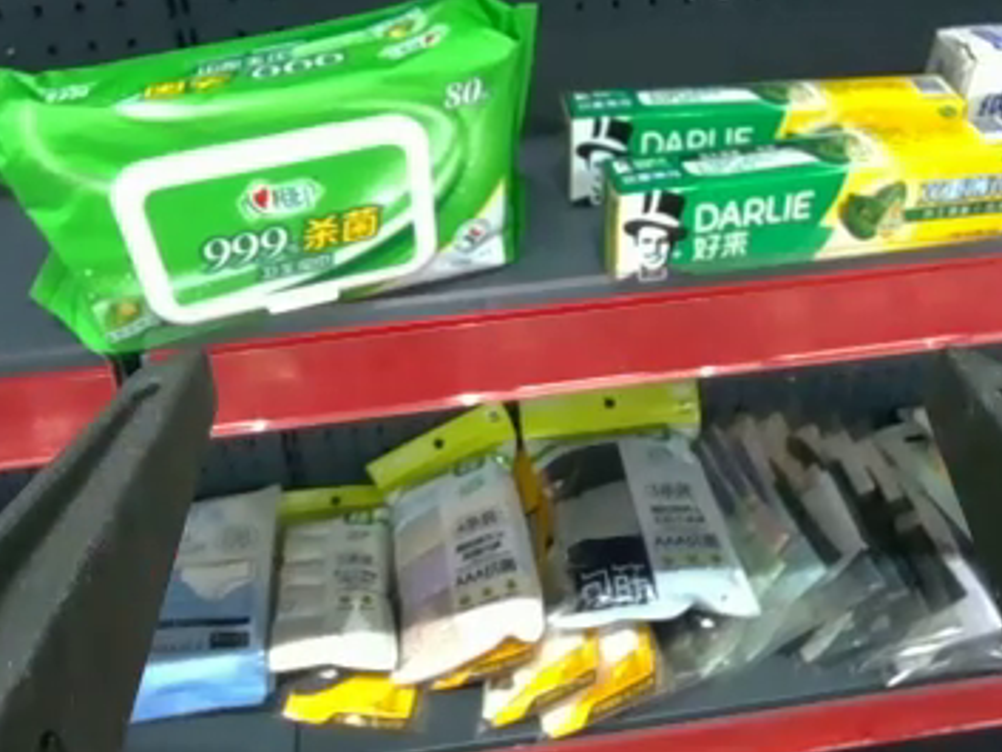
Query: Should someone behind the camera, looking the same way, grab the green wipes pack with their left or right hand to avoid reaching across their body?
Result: Left.
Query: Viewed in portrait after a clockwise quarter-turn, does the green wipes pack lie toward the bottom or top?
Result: Top.
